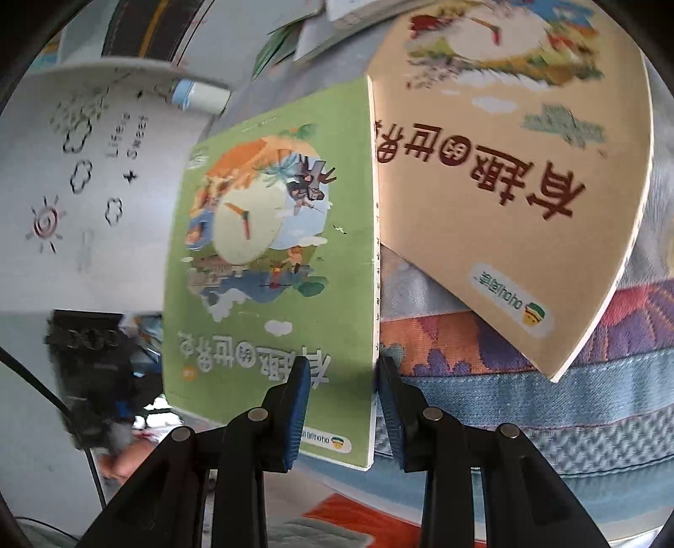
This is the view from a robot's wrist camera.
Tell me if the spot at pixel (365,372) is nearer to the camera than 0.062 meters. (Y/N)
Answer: N
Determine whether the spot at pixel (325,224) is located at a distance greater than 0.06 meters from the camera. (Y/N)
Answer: Y
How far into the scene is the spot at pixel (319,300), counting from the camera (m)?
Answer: Around 0.134 meters.
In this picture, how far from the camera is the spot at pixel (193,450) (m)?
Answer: Roughly 0.061 meters from the viewpoint.
